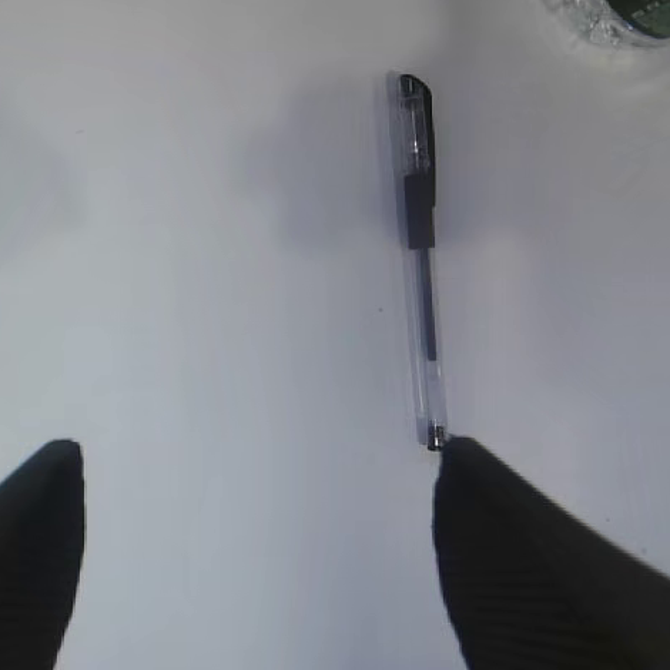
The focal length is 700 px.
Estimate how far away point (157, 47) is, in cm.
27.1
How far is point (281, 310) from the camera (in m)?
0.282
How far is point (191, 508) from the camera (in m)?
0.283
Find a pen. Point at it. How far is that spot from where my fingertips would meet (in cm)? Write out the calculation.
Where the fingertips would meet: at (260, 489), depth ≈ 12.0 cm
Pen: at (419, 255), depth ≈ 28.6 cm
Forward = object depth - fingertip depth = 28.6 - 12.0 = 16.6 cm
Right of the fingertips ≈ 6.8 cm
Down from the fingertips ≈ -5.2 cm
Total distance = √(forward² + right² + down²) = √(16.6² + 6.8² + (-5.2)²) = 18.7 cm
